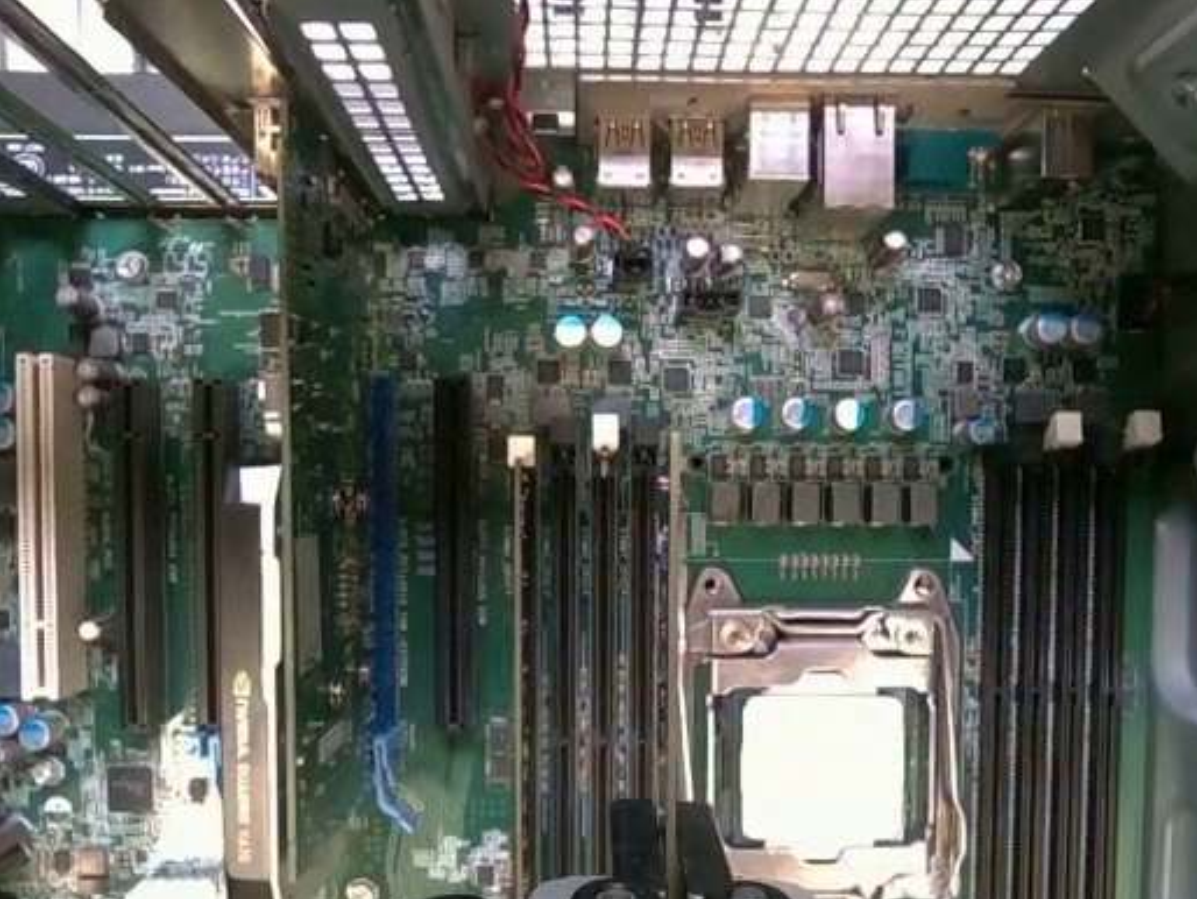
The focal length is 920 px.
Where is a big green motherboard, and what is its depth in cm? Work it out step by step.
Pixel: (560, 478)
Opposite edges: (84, 609), (1145, 498)
Size in the image = √((1145 − 84)² + (609 − 498)²) = 1067 px
Physical size ≈ 28.3 cm
Distance from the camera = focal length × physical size ÷ size in the image = 920 × 28.3 ÷ 1067 = 24.4 cm
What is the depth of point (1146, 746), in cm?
24.6
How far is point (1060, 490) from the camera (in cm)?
24.1
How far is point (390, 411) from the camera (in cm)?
23.9
